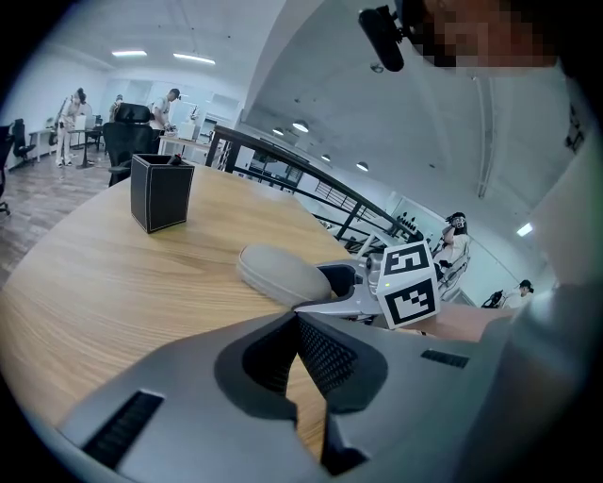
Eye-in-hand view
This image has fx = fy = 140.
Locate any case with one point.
282,273
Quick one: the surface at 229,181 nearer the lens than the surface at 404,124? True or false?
true
